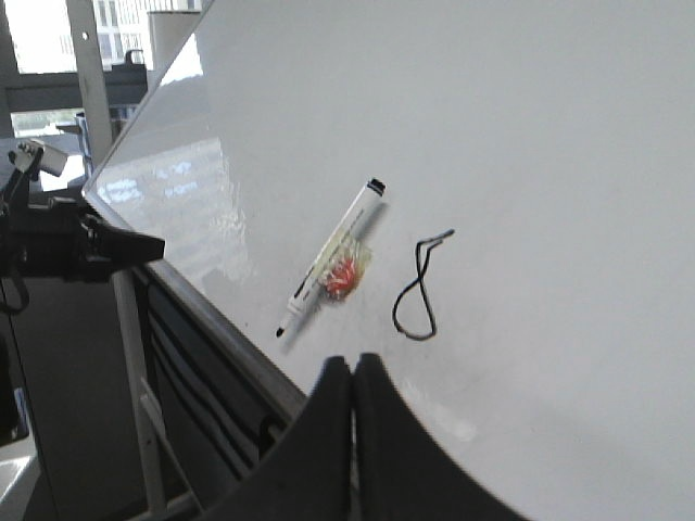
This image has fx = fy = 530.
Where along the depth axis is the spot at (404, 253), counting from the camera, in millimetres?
385 mm
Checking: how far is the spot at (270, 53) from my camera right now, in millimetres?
659 mm
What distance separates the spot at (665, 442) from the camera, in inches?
9.3 in
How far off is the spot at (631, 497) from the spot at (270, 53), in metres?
0.593 m
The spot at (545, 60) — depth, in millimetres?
373 mm
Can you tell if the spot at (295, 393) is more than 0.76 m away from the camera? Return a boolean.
False
